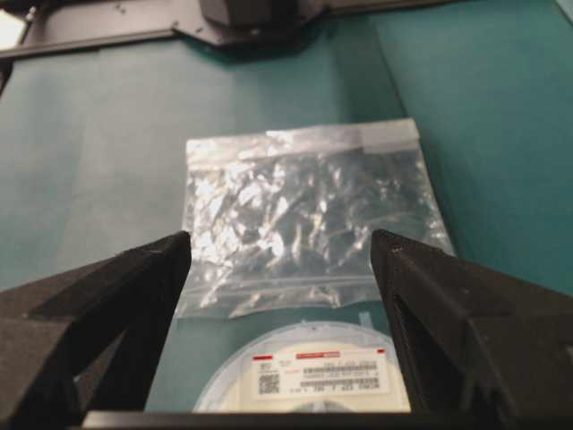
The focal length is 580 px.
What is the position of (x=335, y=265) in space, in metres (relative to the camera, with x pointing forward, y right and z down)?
(0.476, 0.042, 0.034)

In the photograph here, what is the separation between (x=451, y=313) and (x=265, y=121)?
0.527 m

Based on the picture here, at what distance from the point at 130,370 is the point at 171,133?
1.676 ft

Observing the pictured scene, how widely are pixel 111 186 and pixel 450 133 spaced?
0.334 m

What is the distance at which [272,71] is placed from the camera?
0.666 m

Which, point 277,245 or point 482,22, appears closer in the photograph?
point 277,245

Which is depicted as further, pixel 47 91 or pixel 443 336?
pixel 47 91

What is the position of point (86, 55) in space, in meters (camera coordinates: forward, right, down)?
(0.728, -0.247, -0.210)

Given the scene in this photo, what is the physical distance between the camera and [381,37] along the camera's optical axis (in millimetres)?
689

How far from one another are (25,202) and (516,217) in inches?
17.81

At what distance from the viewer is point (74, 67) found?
28.07 inches

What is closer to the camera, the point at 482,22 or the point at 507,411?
the point at 507,411

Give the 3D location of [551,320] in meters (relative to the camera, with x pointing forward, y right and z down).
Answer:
(0.083, 0.038, 0.014)

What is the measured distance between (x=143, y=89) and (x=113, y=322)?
0.598 metres

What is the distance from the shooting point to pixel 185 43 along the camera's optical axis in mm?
723

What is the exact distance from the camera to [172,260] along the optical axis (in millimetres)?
140

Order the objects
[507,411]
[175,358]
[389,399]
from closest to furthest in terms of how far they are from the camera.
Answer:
[507,411] < [389,399] < [175,358]

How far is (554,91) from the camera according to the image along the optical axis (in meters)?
0.593

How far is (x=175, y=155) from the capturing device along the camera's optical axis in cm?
58.6

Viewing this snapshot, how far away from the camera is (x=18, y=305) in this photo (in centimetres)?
9.6

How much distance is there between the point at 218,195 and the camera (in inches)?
21.26

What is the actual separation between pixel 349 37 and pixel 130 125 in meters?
0.279

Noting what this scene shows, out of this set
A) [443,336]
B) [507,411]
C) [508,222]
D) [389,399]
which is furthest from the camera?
[508,222]
